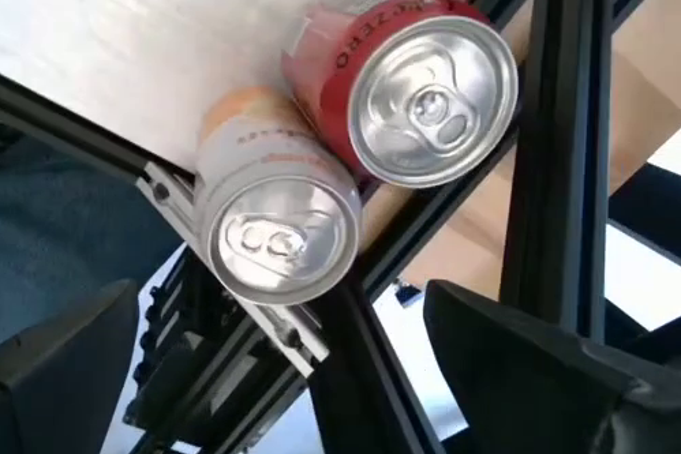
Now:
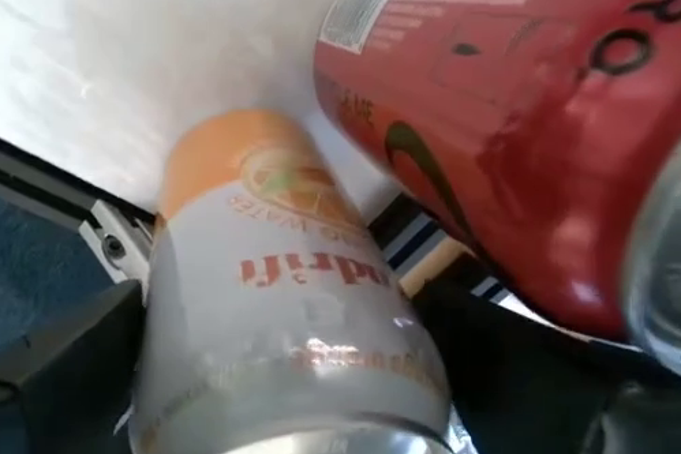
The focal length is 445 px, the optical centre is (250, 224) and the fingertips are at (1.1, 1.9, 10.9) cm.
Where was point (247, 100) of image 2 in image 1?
[246, 85]
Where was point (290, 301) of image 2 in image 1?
[261, 149]
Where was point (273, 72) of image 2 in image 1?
[263, 67]
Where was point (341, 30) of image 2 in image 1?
[288, 45]
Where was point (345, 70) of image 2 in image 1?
[290, 65]
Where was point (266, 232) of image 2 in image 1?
[252, 126]
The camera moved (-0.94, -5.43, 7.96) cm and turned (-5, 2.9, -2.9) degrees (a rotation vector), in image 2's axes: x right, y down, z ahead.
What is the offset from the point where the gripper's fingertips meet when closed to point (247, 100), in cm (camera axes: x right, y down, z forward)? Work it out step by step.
In image 1: (246, 85)
Lens distortion: small
Corrected for the turn = (246, 85) rotated by (5, -2.9, 2.9) degrees = (231, 40)
Disparity in y = 40 - 100 = -60 px
Pixels from centre = 40 - 224 = -184 px
Depth = (focal length × move down - pixels from centre × move ahead) / disparity = (445 × (-5.43) - (-184) × 7.96) / (-60) = (-2416.35 - (-1464.64)) / (-60) = -951.71 / (-60) = 15.9 cm
Right of the camera = (x - centre x) × depth / focal length = (247 - 250) × 15.9 / 445 = -0.1 cm
Down from the camera = (y - centre y) × depth / focal length = (100 - 224) × 15.9 / 445 = -4.4 cm
From the fingertips = (right, down, depth) - fingertips = (-0.1, -4.4, 15.9) - (1.1, 1.9, 10.9) = (-1.2, -6.3, 5.0) cm
If I closed now, would that point be between the fingertips? no
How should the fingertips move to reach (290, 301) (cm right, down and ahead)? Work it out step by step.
In image 1: (261, 149)
Lens distortion: small
Corrected for the turn = (261, 149) rotated by (5, -2.9, 2.9) degrees = (243, 108)
Disparity in y = 108 - 301 = -193 px
Pixels from centre = 108 - 224 = -116 px
Depth = (focal length × move down - pixels from centre × move ahead) / disparity = (445 × (-5.43) - (-116) × 7.96) / (-193) = (-2416.35 - (-923.36)) / (-193) = -1492.99 / (-193) = 7.7 cm
Right of the camera = (x - centre x) × depth / focal length = (290 - 250) × 7.7 / 445 = 0.7 cm
Down from the camera = (y - centre y) × depth / focal length = (301 - 224) × 7.7 / 445 = 1.3 cm
From the fingertips = (right, down, depth) - fingertips = (0.7, 1.3, 7.7) - (1.1, 1.9, 10.9) = (-0.4, -0.6, -3.2) cm
If I closed now, would that point be between the fingertips? maybe
